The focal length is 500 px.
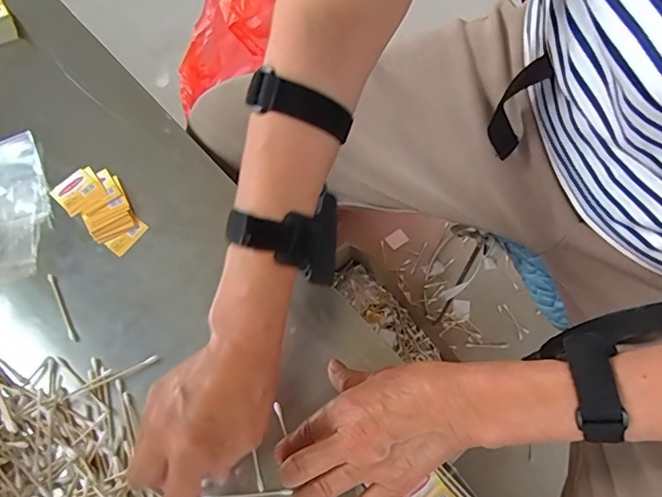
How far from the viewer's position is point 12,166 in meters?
0.523

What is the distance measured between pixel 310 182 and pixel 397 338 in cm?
56.6

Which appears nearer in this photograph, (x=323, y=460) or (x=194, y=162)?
(x=323, y=460)

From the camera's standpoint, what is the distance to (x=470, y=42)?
463 millimetres

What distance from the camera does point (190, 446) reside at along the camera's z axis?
30.8cm

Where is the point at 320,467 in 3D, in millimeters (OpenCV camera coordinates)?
(-7, 152, 333)

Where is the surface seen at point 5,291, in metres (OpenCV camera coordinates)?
(-0.296, 0.041, 0.469)

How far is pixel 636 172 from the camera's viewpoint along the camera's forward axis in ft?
1.006

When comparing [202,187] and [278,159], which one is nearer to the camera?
[278,159]

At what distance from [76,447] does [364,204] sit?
1.113 feet

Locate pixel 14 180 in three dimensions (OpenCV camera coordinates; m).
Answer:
(-0.310, -0.064, 0.516)

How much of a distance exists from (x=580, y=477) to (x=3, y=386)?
48.3cm

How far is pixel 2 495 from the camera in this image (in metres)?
0.388

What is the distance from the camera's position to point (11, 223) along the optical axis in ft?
1.632

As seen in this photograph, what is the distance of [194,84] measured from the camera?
0.941 metres

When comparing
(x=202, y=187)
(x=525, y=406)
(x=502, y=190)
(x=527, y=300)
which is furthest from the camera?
(x=527, y=300)

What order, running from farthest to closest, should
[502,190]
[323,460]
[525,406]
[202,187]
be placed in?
[202,187], [502,190], [323,460], [525,406]

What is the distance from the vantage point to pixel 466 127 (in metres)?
0.441

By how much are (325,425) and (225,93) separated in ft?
1.157

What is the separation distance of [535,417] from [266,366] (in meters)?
0.176

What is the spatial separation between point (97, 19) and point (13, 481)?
43.57 inches

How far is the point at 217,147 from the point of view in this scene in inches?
21.01
